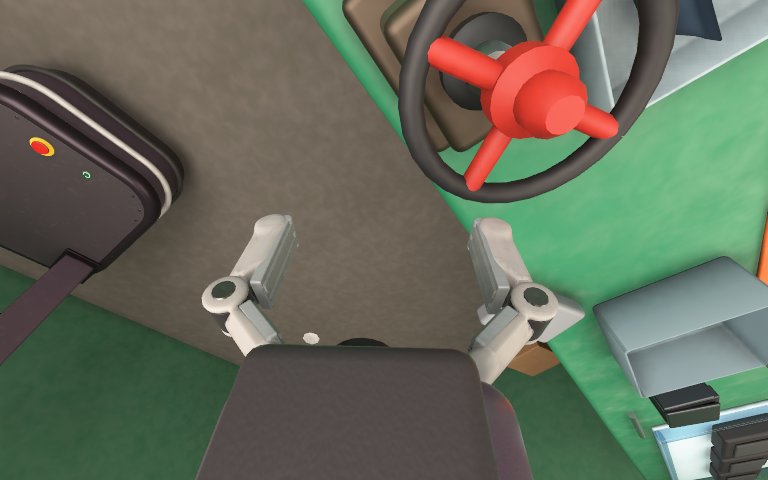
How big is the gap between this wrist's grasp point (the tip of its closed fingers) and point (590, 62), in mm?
202

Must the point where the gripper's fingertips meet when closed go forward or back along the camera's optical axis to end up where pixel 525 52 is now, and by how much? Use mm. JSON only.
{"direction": "back", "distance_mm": 20}

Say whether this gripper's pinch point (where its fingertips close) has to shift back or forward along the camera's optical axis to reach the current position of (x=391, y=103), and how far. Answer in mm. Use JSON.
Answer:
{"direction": "forward", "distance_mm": 123}

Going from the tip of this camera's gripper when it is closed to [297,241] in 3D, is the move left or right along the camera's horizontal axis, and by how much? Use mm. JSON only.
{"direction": "left", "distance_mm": 35}

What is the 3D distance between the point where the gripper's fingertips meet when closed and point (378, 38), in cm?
15.3

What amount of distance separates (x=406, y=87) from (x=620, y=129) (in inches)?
3.55

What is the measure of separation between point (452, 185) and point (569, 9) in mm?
69

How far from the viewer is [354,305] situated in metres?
1.654

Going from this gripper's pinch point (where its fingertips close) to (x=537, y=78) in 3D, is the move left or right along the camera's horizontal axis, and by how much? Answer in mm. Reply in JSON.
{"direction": "right", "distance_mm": 51}

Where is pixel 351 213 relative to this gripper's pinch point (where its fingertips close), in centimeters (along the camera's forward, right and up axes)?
(113.3, -13.7, 10.8)

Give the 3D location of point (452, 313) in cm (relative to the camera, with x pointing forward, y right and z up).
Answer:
(175.6, 40.6, -43.6)

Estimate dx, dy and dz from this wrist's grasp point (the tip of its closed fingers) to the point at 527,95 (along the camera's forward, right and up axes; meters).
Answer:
(-0.023, 0.048, 0.043)

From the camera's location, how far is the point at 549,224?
33.6 cm

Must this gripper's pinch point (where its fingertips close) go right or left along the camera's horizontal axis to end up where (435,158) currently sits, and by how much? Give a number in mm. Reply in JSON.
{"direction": "right", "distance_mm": 22}

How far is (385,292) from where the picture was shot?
1598 mm

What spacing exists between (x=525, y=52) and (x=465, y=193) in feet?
0.185

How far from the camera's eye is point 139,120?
96.9cm

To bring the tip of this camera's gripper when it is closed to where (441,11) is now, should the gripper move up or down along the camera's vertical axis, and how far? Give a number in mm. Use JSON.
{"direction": "up", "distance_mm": 67}

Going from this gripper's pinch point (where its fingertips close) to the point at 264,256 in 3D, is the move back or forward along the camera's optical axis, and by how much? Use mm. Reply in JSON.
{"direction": "back", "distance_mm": 22}

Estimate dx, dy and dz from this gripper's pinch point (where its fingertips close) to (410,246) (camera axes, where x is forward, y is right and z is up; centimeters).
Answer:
(127.3, 12.5, -3.5)
